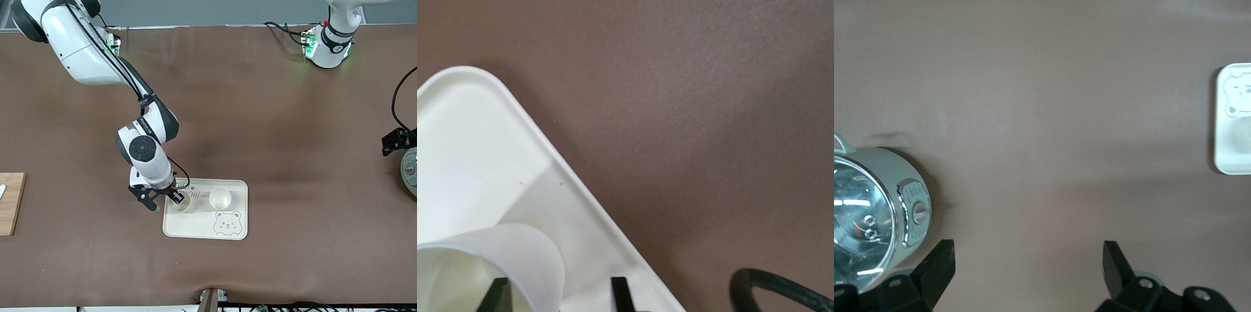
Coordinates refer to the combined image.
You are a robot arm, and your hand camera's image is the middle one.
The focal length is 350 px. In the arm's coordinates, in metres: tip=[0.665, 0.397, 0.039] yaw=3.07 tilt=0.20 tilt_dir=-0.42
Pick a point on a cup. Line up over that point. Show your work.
Cup: at (454, 282)
Spot straight below the gripper: (559, 293)
Gap right in the image ≈ -0.064 m
Gap up in the image ≈ -0.005 m, after correcting for the viewing angle (in raw pixels, the point is above the landing spot)
Image right, in the arm's axes = (cos(yaw), sin(yaw)) = (cos(3.07), sin(3.07)) = (-0.997, 0.072)
Image up, in the arm's axes = (-sin(yaw), cos(yaw)) = (-0.072, -0.997)
Move = gap right × image right + gap up × image up = -0.064 × (-0.997, 0.072) + (-0.005) × (-0.072, -0.997) = (0.064, 0.000) m
Goal = tip + move = (0.665, 0.397) + (0.064, 0.000) = (0.729, 0.397) m
Distance to move = √(0.064² + 0.000²) = 0.064 m
Lined up before the move (within 0.02 m)? 0.064 ≥ 0.02, so no
